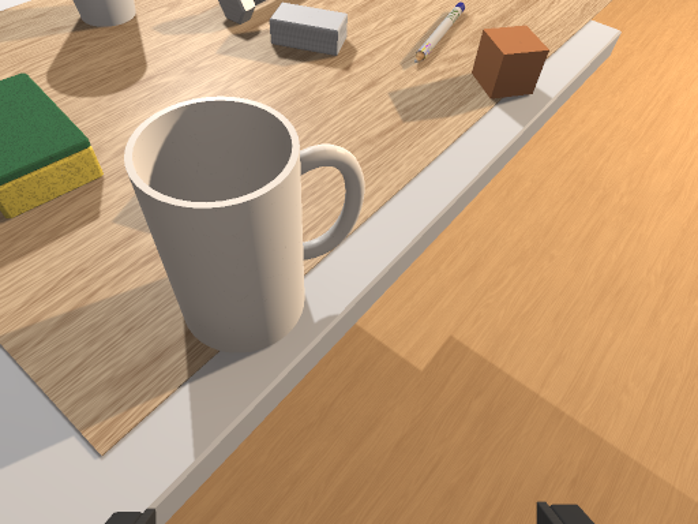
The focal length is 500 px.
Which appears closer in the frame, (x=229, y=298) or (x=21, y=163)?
(x=229, y=298)

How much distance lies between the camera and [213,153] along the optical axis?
0.244 metres

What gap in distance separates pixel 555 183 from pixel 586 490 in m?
0.809

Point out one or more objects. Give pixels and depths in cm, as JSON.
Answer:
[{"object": "mug", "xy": [237, 239], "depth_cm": 19.9}, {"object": "sponge", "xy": [38, 149], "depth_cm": 31.2}, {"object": "pen", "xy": [439, 33], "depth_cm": 47.2}, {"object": "block", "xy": [509, 62], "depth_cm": 40.1}]

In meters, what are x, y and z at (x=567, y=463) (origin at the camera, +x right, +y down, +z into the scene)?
(0.400, 0.368, 0.921)

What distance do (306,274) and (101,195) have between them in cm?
15.0

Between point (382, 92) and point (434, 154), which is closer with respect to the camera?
point (434, 154)

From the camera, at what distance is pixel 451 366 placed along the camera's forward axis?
1030mm

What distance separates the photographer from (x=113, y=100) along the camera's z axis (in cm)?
39.8

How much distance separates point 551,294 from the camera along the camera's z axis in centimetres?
115.6

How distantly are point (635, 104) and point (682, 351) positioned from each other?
0.933 m

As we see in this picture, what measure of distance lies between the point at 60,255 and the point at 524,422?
89.1 centimetres

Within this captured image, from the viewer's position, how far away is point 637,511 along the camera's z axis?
877mm

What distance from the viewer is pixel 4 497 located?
0.221m

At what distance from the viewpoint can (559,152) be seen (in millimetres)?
1475

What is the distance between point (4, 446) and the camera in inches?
9.22

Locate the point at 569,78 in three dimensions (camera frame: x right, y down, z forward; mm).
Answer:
(198, -165, 454)

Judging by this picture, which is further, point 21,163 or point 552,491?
point 552,491
